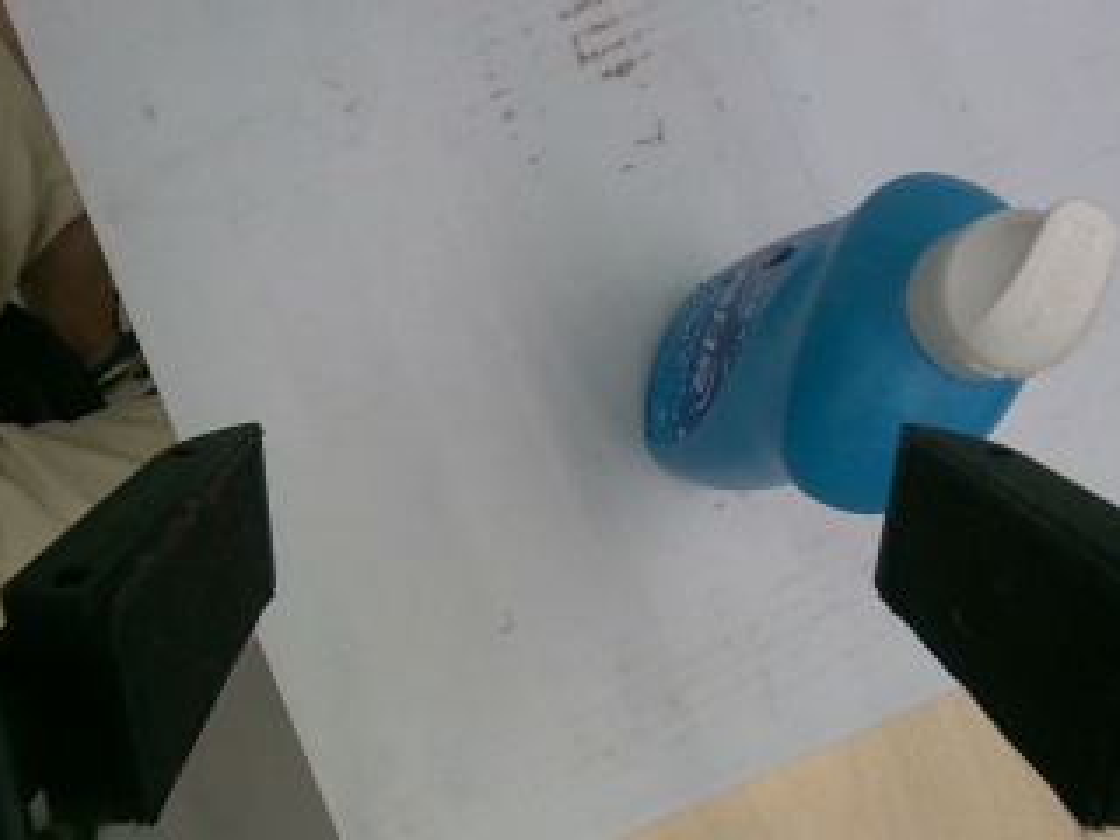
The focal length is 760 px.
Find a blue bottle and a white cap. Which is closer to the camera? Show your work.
Blue bottle: at (883, 323), depth ≈ 16.7 cm
White cap: at (1013, 274), depth ≈ 13.9 cm
Depths: 13.9 < 16.7
Answer: white cap
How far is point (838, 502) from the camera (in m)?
0.191
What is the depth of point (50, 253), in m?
0.543
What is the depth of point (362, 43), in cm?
33.2
